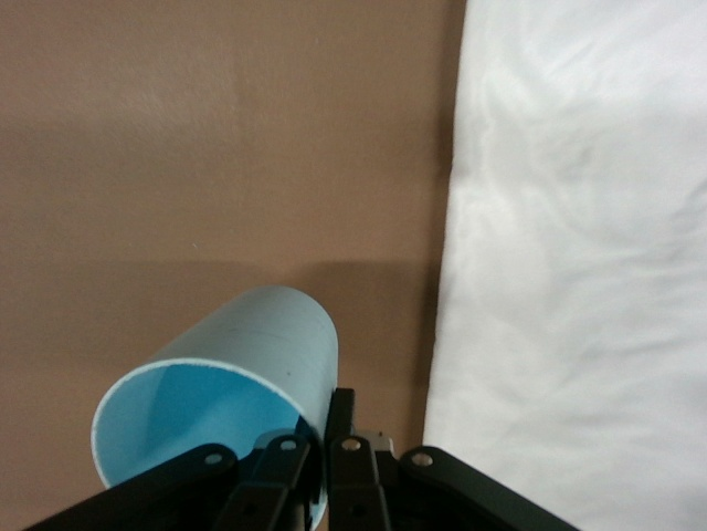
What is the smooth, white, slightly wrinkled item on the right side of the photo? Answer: It appears to be a piece of white fabric, such as a cloth or sheet.
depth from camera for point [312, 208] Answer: Depth: 22.8 centimetres.
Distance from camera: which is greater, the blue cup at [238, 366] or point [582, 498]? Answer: Point [582, 498] is deeper.
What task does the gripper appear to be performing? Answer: The gripper appears to be grasping a hollow, cup-like object by its rim, possibly to pick it up or to put it down.
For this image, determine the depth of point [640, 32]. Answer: It's 19.1 centimetres away.
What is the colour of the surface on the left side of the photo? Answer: The surface on the left is brown.
